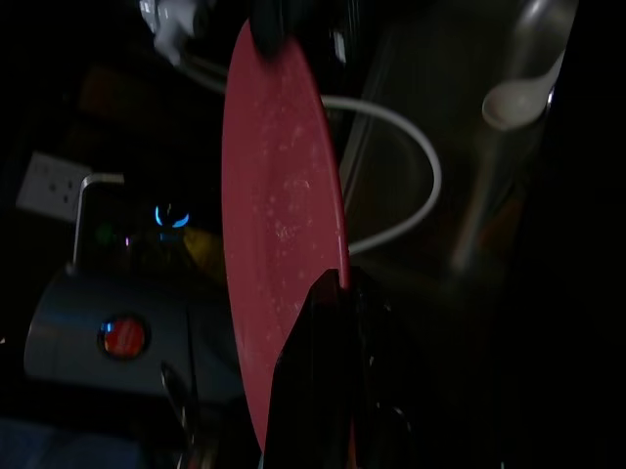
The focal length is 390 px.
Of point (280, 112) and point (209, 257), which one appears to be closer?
point (280, 112)

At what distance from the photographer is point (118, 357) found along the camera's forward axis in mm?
383

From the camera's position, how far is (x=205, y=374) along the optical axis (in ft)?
1.279

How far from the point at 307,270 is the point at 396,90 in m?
0.470

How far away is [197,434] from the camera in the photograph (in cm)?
33.4

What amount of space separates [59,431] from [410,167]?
1.835 feet

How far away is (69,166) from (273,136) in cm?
54.9

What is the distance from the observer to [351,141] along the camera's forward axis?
53.9cm

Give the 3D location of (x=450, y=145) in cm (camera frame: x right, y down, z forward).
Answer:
(19.1, -12.9, 54.3)

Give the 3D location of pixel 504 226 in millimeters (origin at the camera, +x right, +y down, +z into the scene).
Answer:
(253, -14, 515)

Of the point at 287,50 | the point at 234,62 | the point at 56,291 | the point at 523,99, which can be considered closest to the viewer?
the point at 287,50

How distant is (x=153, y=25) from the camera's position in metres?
0.398

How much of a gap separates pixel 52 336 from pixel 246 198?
0.296 metres

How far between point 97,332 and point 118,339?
22 mm

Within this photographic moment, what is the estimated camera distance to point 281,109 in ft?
0.518

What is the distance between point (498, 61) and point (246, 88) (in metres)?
0.485

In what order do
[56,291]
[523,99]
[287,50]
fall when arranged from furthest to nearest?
1. [523,99]
2. [56,291]
3. [287,50]

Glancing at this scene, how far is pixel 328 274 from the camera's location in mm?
99

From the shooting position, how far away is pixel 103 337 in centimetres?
38.2

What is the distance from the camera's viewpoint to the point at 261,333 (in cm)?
20.6

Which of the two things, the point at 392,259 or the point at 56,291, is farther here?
the point at 392,259

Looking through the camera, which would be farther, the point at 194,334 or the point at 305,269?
the point at 194,334

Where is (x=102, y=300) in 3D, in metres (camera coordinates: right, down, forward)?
(-0.217, 0.065, 0.393)
